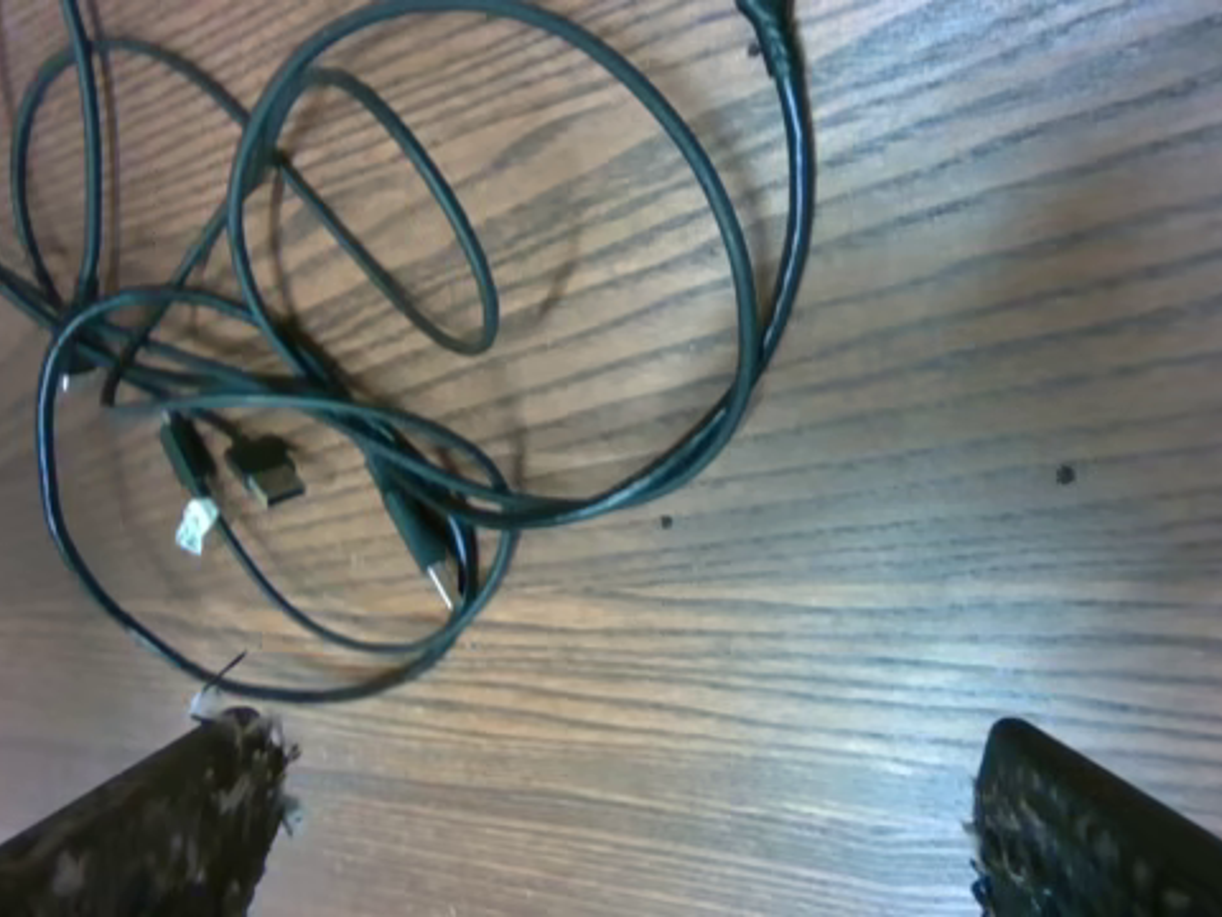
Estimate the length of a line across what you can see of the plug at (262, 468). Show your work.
Real size ≈ 2.2 cm
Edges: (251, 439), (277, 503)
Size in pixels = √((277 − 251)² + (503 − 439)²) = 69 px
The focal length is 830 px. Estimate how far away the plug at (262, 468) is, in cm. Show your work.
Distance = focal length × real size ÷ size in pixels = 830 × 2.2 ÷ 69 = 26.5 cm
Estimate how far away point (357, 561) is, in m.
0.265
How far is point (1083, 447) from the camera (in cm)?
16.9
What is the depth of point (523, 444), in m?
0.224
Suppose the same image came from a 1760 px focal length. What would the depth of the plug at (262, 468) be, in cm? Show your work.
Distance = focal length × real size ÷ size in pixels = 1760 × 2.2 ÷ 69 = 56.1 cm
